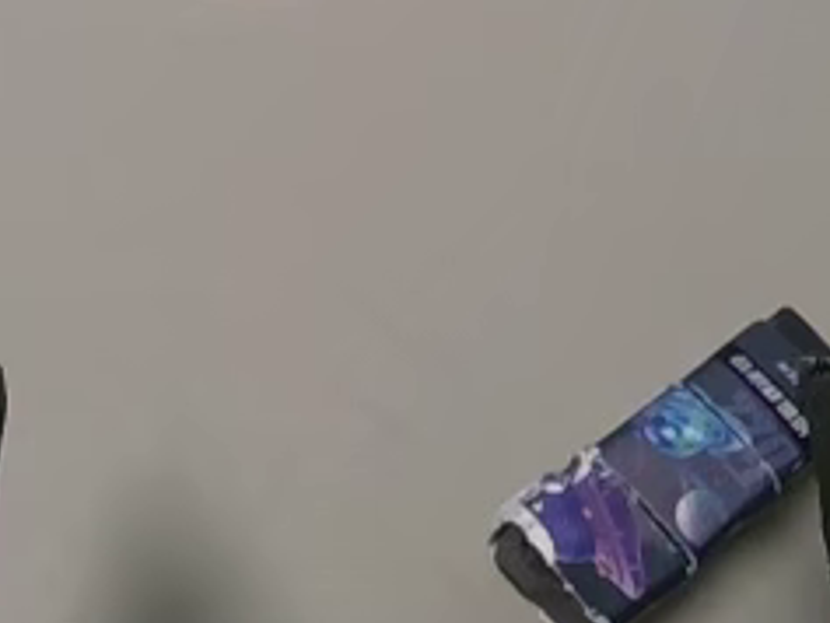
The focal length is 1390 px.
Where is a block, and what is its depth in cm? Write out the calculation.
Location: (667, 484)
Edges: (530, 601), (822, 344)
Span in pixels = √((822 − 530)² + (601 − 344)²) = 389 px
Real span ≈ 4.4 cm
Depth = focal length × real span / span in pixels = 1390 × 4.4 / 389 = 15.7 cm
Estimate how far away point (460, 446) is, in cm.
16.2
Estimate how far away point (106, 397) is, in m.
0.16
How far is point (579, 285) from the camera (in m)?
0.17
